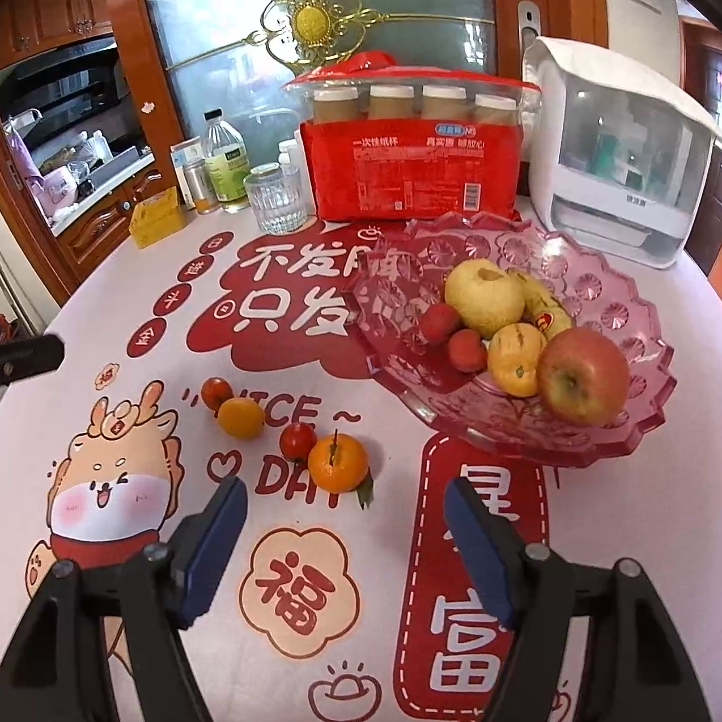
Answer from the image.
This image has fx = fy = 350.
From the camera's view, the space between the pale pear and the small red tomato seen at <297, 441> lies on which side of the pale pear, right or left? left
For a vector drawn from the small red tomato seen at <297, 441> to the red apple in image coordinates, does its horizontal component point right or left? right
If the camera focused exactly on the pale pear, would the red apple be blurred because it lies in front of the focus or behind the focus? in front of the focus
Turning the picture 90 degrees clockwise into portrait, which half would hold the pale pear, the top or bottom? bottom
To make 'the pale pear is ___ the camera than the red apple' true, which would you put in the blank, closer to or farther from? farther from
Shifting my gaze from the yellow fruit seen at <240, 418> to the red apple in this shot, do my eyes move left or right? right
